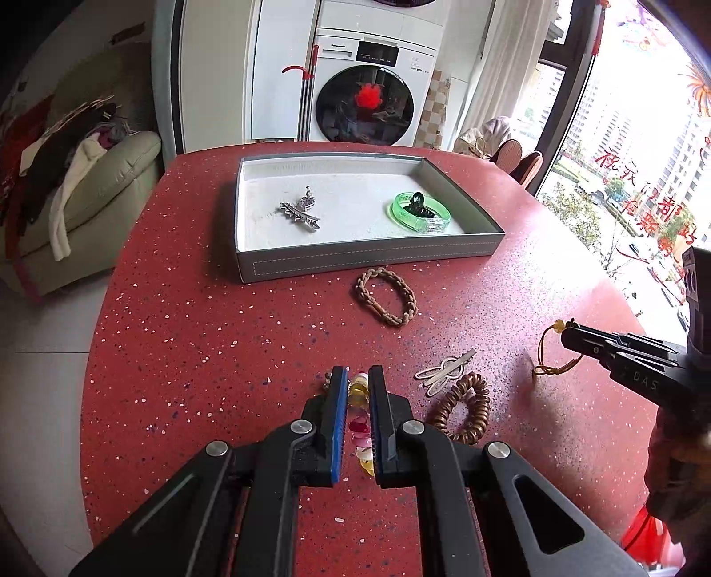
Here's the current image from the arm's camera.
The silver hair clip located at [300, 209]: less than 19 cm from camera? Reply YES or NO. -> NO
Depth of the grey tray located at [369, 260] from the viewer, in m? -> 0.247 m
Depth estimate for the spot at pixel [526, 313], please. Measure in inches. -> 10.1 in
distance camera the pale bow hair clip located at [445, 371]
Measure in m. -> 0.195 m
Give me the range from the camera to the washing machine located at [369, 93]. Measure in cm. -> 102.8 cm
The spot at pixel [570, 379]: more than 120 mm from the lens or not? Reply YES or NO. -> YES
